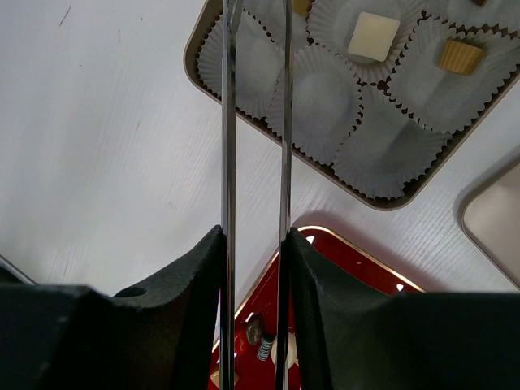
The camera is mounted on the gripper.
Which direction, right or left, gets the red tray seen at (255,374) over to the cream square?
Right

Compared with the red tray seen at (255,374), is the cream square down or up in the picture?
Up

With the camera as the reference point, is the cream square closer or farther than the red tray seen at (255,374)?
Closer

